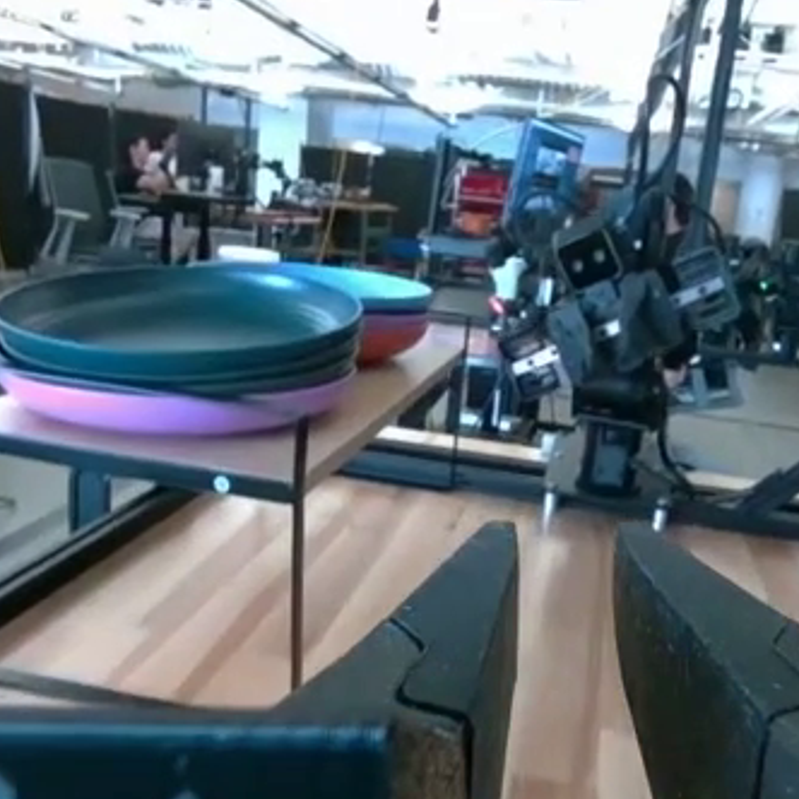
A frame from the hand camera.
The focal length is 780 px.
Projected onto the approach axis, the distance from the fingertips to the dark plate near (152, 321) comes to 36.2 centimetres.
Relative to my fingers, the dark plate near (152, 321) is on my left.
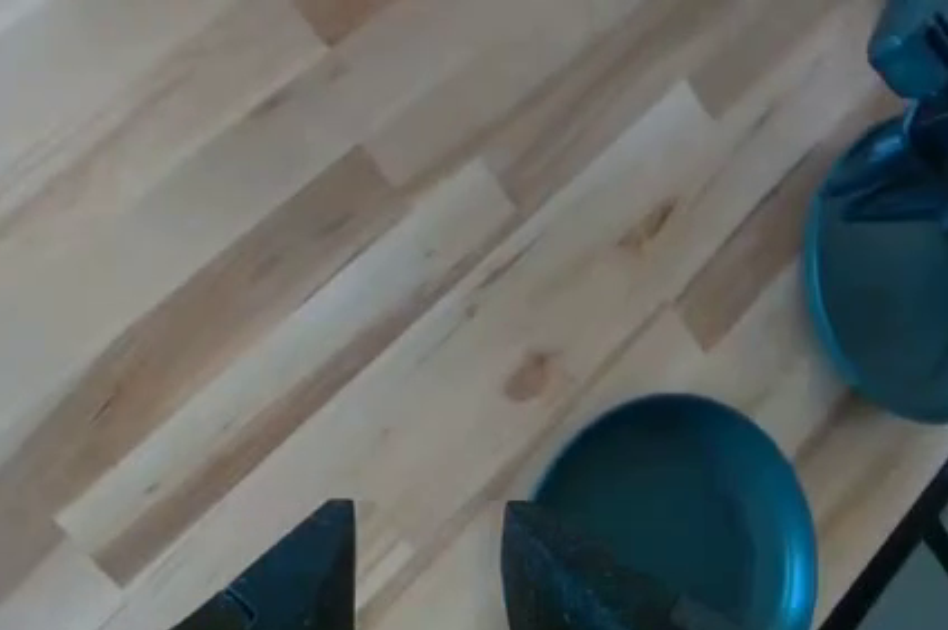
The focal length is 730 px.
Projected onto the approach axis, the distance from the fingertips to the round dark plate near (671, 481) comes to 27.9 centimetres.
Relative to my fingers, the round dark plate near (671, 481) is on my right.
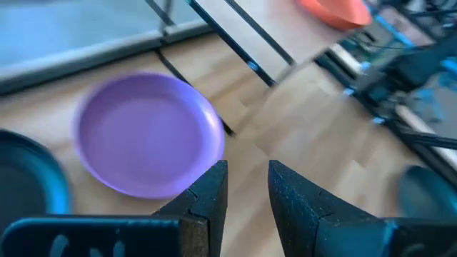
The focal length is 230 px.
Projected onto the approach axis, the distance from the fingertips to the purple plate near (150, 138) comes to 21.3 centimetres.
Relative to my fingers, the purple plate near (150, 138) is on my left.
